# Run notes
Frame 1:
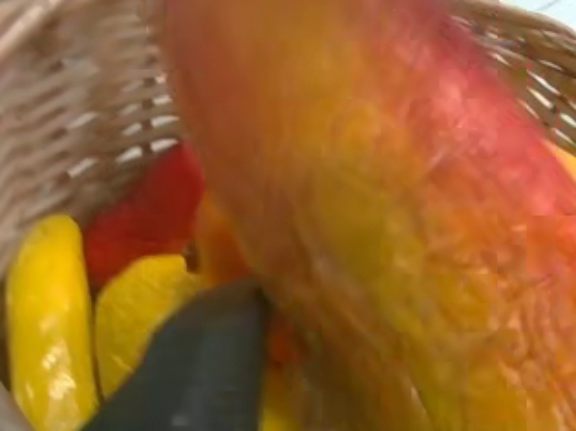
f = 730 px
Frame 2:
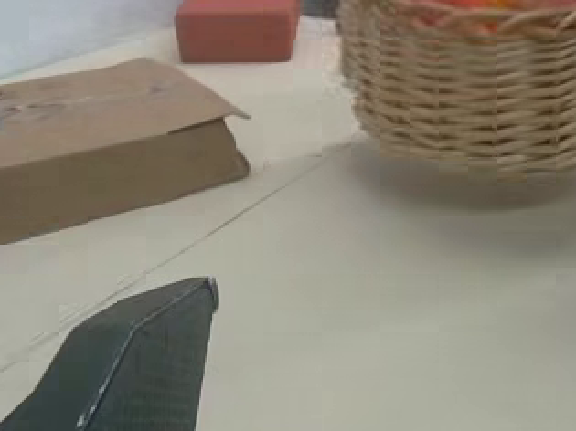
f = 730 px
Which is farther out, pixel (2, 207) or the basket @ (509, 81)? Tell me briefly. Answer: The farther one is pixel (2, 207).
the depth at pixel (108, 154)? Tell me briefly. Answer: Looks like 45 centimetres.
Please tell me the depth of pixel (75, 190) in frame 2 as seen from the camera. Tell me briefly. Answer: Depth: 44 centimetres.
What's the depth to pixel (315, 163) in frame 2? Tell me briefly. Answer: 51 centimetres or so.
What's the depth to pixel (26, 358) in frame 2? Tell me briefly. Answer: Around 34 centimetres.
